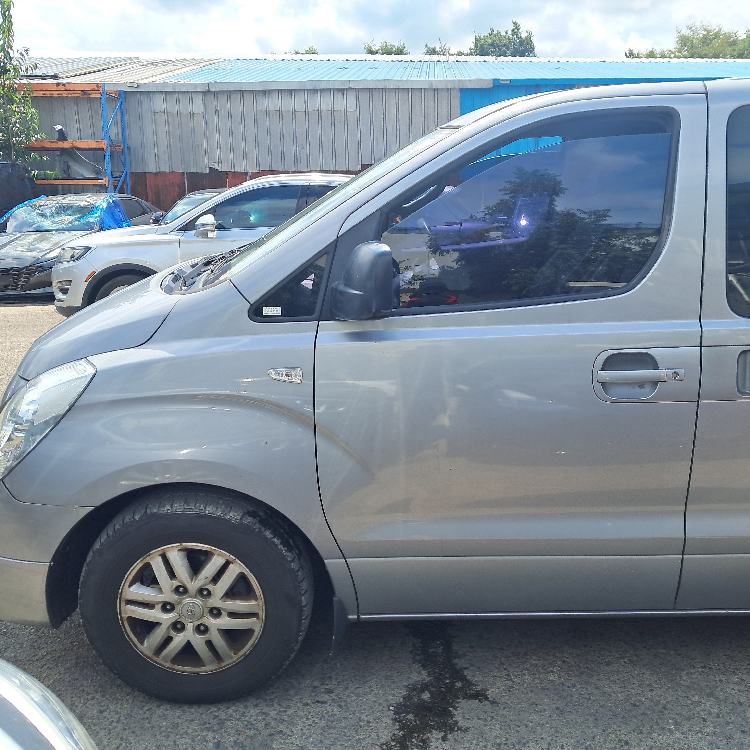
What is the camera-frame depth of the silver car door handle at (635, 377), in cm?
212.6
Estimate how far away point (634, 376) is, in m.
2.105
